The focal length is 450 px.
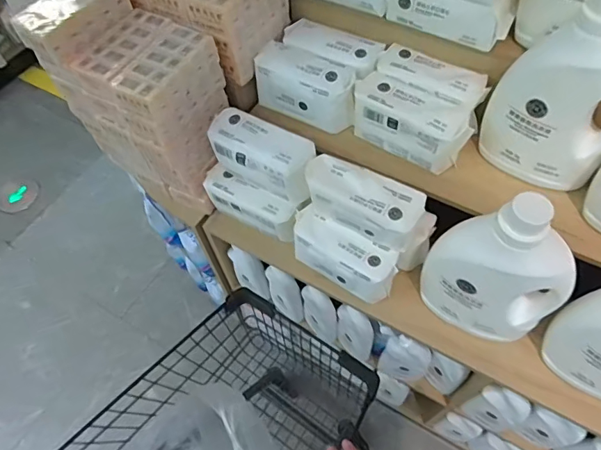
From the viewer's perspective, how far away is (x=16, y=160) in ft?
6.862

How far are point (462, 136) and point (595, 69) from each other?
7.44 inches

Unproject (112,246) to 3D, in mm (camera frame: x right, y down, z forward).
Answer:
(-718, 81, 1714)

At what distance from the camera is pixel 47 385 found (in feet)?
4.889

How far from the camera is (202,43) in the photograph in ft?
2.426

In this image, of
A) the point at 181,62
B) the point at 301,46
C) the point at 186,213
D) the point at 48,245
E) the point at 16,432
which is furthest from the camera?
the point at 48,245

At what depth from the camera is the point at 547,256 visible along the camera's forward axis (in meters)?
0.580

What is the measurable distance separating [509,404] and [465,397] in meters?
0.116

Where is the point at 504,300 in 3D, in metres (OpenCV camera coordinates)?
(0.294, 0.109, 0.648)

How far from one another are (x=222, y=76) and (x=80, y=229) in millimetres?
1274

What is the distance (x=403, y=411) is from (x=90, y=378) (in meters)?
1.024

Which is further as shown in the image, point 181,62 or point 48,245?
point 48,245

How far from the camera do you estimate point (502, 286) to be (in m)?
0.623

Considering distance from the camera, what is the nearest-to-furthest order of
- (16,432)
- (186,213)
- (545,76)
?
(545,76), (186,213), (16,432)

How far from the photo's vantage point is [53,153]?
6.996 ft

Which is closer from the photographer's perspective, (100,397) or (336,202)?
(336,202)

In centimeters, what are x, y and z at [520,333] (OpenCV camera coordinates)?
(34.5, 17.1, 70.4)

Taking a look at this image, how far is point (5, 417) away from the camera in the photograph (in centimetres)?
142.3

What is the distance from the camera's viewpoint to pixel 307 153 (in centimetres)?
75.1

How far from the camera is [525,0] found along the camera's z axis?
69.7 centimetres

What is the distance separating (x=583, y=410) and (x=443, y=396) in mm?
320

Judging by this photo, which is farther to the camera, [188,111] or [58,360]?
[58,360]

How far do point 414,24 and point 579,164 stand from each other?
13.71 inches
